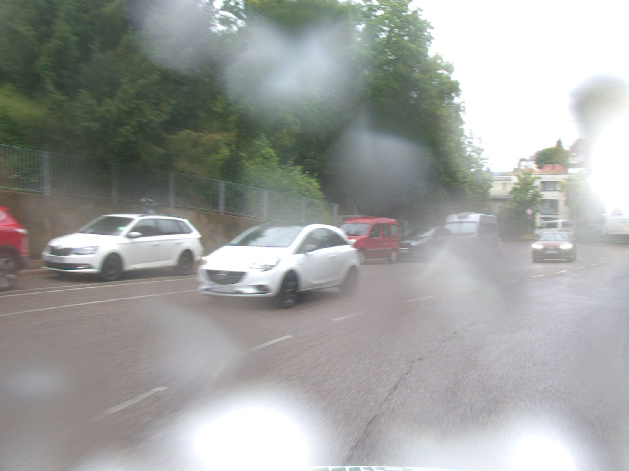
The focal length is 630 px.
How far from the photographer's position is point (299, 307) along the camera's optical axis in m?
11.0

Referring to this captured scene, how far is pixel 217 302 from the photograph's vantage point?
37.2ft

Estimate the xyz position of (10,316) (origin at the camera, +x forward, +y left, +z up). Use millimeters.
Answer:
(9061, 4291, -1083)

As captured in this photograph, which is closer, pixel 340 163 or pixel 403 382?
pixel 403 382

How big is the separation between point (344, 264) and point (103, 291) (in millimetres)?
4682

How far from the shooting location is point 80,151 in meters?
18.5

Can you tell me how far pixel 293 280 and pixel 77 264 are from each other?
537 centimetres

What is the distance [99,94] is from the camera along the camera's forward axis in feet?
60.8

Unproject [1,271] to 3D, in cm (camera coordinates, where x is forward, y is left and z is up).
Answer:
(1164, 567, -62)

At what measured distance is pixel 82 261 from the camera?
545 inches

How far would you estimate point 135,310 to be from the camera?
398 inches

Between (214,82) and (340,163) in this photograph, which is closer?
(214,82)

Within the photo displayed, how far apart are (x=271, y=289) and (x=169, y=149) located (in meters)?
9.81

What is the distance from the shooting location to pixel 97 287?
13154 millimetres

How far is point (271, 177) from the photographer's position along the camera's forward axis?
29.4m

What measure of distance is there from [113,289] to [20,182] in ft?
25.6

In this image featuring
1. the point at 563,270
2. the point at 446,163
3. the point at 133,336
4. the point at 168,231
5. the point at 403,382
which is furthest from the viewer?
the point at 446,163

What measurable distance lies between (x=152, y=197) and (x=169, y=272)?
6.59 metres

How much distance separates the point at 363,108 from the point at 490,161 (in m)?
15.5

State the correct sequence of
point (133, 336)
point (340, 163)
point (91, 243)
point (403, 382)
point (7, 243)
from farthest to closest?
point (340, 163)
point (91, 243)
point (7, 243)
point (133, 336)
point (403, 382)

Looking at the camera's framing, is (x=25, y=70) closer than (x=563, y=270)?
Yes

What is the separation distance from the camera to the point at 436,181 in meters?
42.6

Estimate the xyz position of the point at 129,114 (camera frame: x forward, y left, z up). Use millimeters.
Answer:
(19106, 5525, 3447)
